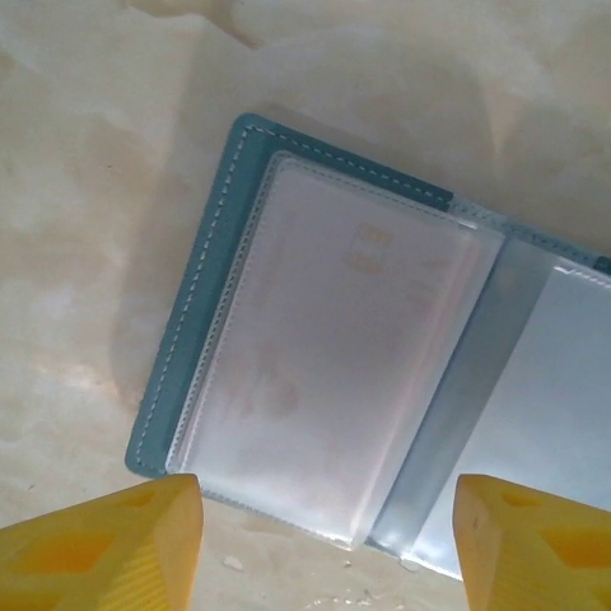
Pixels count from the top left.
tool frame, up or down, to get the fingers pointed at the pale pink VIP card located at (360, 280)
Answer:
up
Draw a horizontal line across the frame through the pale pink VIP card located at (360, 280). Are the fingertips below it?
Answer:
yes
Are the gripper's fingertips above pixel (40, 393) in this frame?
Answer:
no
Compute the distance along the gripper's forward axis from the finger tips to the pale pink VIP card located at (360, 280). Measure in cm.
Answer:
5.1 cm
